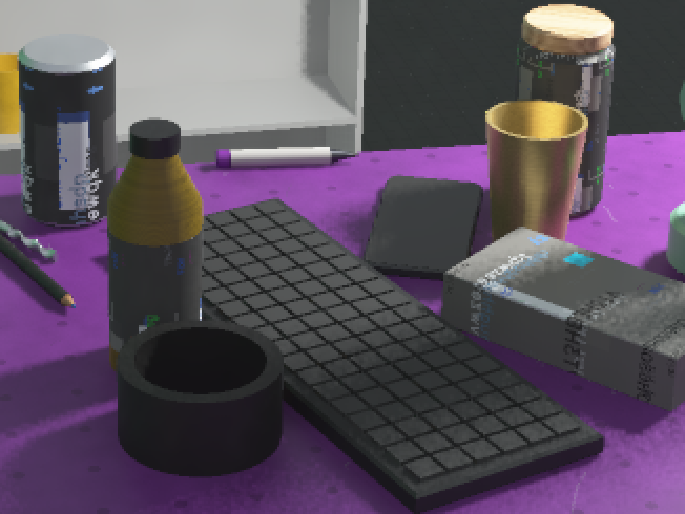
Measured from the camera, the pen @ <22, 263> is 143 cm away.
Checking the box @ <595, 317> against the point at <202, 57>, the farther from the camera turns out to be the point at <202, 57>.
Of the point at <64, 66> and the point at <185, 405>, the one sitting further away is the point at <64, 66>.
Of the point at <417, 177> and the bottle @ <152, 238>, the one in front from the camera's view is the bottle @ <152, 238>.
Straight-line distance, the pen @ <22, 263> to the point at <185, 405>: 27 cm.
